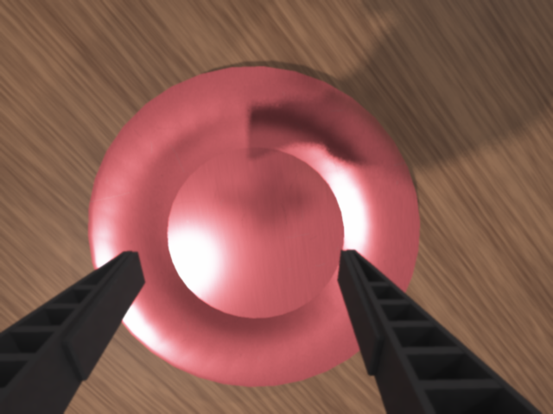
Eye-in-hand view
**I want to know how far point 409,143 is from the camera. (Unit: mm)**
181 millimetres

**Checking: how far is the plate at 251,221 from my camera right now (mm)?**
183 millimetres

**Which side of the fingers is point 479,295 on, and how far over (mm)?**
157 millimetres right

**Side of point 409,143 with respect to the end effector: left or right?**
right

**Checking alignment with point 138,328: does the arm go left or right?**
left

